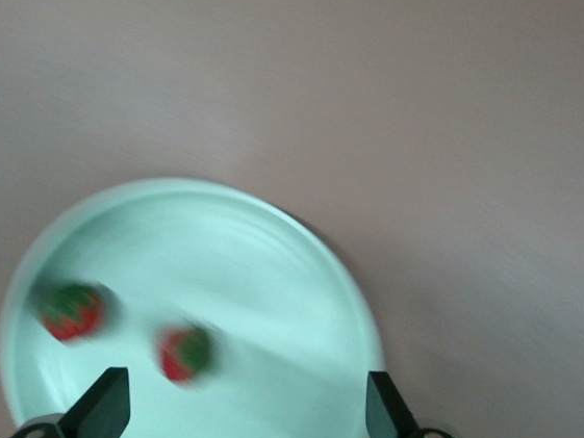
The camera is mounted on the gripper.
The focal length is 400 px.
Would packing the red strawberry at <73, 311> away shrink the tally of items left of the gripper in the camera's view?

yes

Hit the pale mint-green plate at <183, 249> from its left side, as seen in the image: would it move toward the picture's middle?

yes

